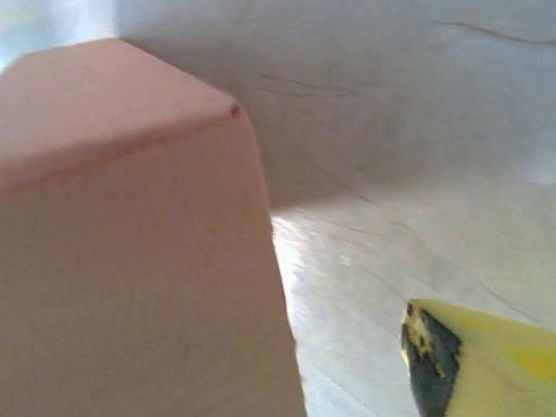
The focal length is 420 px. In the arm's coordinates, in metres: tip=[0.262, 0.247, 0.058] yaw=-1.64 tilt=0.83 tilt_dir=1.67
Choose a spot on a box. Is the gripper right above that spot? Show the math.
Box: pixel (99, 259)
Where the gripper would land: (354, 220)
Error right in the image ≈ -0.011 m
Error up in the image ≈ 0.027 m (measured in the arm's xy plane; from this camera angle, the point appears below the landing spot)
Image right, in the arm's axes = (cos(yaw), sin(yaw)) = (cos(-1.64), sin(-1.64)) = (-0.069, -0.998)
Image up, in the arm's axes = (-sin(yaw), cos(yaw)) = (0.998, -0.069)
Move = error right * image right + error up * image up = -0.011 * (-0.069, -0.998) + 0.027 * (0.998, -0.069) = (0.028, 0.009) m
Goal = tip + move = (0.262, 0.247) + (0.028, 0.009) = (0.290, 0.256) m
Length of the move = sqrt(0.028^2 + 0.009^2) = 0.029 m
Lined up (within 0.02 m)? 0.029 >= 0.02, so no
